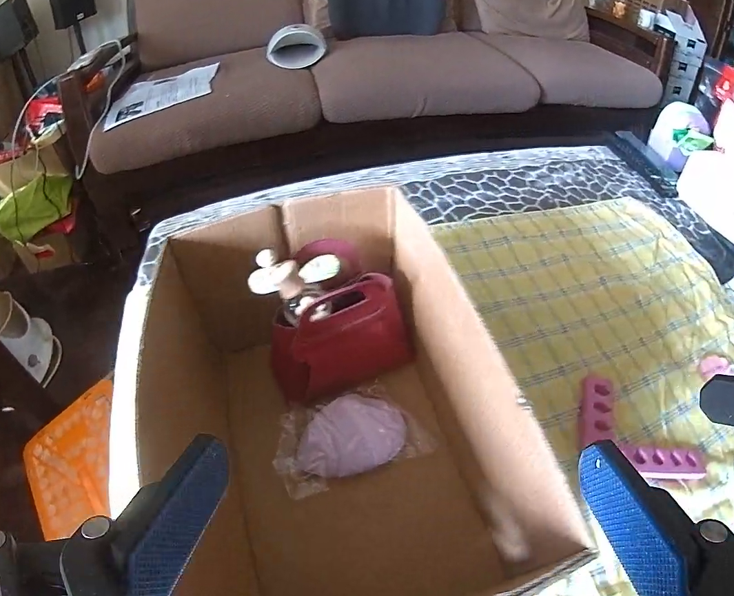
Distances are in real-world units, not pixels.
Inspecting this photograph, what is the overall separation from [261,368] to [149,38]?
1395 millimetres

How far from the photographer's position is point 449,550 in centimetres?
26.4

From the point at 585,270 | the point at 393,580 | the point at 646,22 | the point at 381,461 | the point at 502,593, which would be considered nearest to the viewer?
the point at 502,593

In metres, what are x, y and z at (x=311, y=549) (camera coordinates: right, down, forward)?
(-0.044, 0.184, 0.270)

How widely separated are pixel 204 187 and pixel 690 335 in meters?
1.130

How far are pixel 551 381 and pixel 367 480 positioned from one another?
0.195 m

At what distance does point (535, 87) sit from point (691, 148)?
22.92 inches

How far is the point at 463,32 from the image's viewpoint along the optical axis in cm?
130.6

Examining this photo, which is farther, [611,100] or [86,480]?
[611,100]

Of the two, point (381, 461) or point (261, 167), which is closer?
point (381, 461)

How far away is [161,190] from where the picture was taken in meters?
1.052

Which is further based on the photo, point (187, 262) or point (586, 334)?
point (586, 334)

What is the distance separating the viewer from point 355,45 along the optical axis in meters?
1.123

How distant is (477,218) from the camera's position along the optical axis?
0.532m

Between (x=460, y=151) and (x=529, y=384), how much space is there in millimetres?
966

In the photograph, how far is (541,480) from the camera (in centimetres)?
18.3

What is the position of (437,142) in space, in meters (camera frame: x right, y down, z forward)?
(0.192, -0.441, 1.130)

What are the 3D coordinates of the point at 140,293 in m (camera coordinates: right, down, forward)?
(-0.277, -0.008, 0.462)

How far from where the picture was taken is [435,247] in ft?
0.887

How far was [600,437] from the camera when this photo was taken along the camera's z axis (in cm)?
31.0

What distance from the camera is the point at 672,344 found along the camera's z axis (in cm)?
38.6

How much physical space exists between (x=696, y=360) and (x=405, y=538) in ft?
1.224

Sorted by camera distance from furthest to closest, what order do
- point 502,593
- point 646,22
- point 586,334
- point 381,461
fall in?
point 646,22
point 586,334
point 381,461
point 502,593
